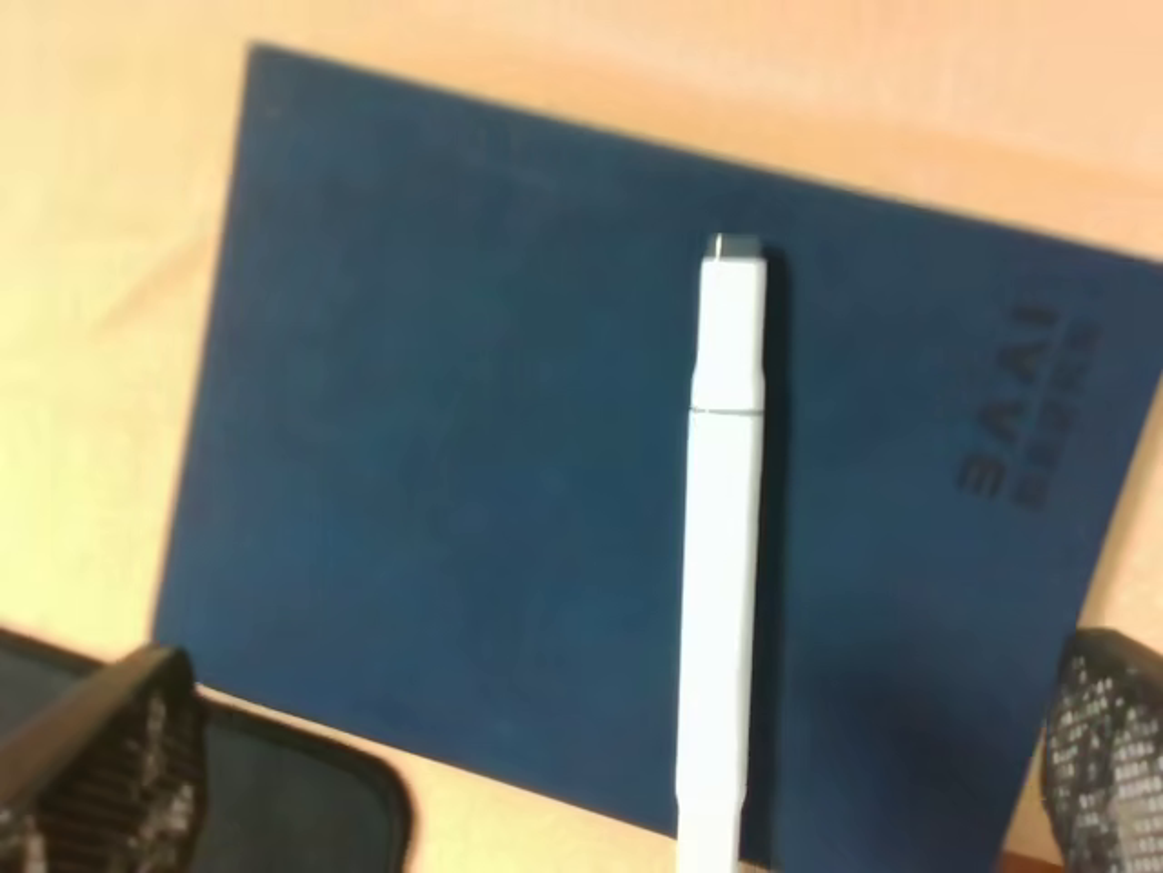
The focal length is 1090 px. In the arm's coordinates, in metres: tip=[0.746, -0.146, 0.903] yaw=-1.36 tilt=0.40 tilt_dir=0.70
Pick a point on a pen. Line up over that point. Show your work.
Pen: pixel (724, 546)
Where the gripper would land: (702, 564)
Gap right in the picture ≈ 0.005 m
Gap up in the picture ≈ 0.004 m
Picture right, in the arm's axes = (cos(yaw), sin(yaw)) = (cos(-1.36), sin(-1.36)) = (0.209, -0.978)
Picture up, in the arm's axes = (-sin(yaw), cos(yaw)) = (0.978, 0.209)
Move = gap right × picture right + gap up × picture up = 0.005 × (0.209, -0.978) + 0.004 × (0.978, 0.209) = (0.005, -0.004) m
Goal = tip + move = (0.746, -0.146) + (0.005, -0.004) = (0.751, -0.150) m
Length of the move = √(0.005² + (-0.004)²) = 0.006 m
Lined up to begin with (within 0.02 m)? 0.006 < 0.02, so yes
